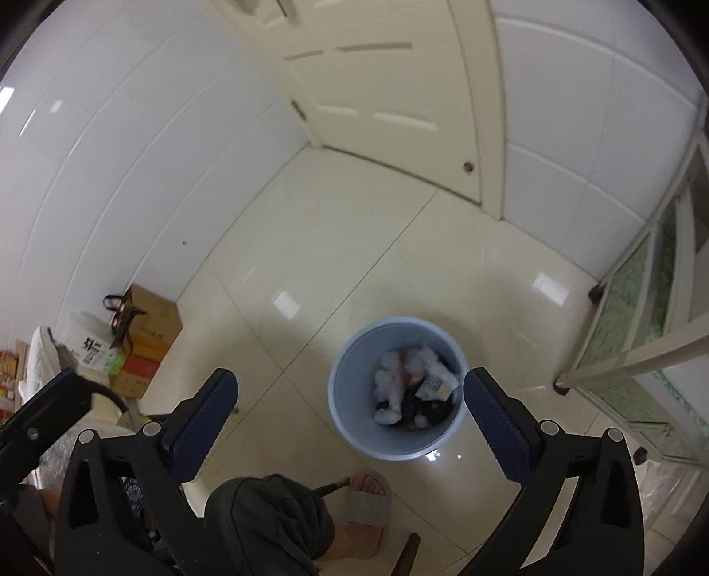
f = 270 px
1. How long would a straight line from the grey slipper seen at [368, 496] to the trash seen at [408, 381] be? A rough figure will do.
About 32 centimeters
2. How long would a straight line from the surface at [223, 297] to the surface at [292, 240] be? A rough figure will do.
About 38 centimeters
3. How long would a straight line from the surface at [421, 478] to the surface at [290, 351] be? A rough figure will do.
About 54 centimeters
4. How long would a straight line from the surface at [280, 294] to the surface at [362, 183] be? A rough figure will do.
About 52 centimeters
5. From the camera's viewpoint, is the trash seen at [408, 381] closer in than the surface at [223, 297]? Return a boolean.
True
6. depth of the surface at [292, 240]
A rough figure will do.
About 102 centimeters
